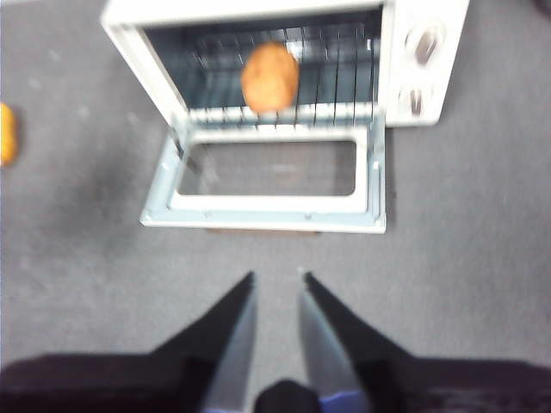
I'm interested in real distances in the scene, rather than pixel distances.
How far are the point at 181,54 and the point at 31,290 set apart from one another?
1.186ft

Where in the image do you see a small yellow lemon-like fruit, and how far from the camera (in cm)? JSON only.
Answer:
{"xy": [5, 132], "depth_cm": 61.4}

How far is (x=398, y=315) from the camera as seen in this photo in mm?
418

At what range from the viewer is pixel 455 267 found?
0.433m

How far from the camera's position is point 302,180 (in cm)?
52.0

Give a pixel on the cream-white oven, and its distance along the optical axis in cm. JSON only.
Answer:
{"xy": [448, 26], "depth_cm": 36.9}

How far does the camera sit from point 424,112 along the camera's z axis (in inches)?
18.70

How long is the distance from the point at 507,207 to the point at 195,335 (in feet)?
1.529

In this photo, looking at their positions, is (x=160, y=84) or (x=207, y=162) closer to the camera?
(x=160, y=84)

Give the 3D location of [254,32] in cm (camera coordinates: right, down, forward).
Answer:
(-3.9, -24.3, 54.6)

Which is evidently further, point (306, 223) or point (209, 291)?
point (209, 291)

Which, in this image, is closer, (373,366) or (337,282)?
(373,366)

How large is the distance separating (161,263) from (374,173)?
287 mm

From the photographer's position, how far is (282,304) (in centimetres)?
44.5

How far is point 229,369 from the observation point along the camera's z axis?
0.085 m

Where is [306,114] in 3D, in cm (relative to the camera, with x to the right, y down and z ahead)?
(3.1, -11.9, 50.7)

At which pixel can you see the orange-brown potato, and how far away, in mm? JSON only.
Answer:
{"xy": [269, 77], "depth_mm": 437}

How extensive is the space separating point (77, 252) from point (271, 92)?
1.091 feet

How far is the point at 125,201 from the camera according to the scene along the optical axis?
547mm

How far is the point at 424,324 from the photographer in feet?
1.342
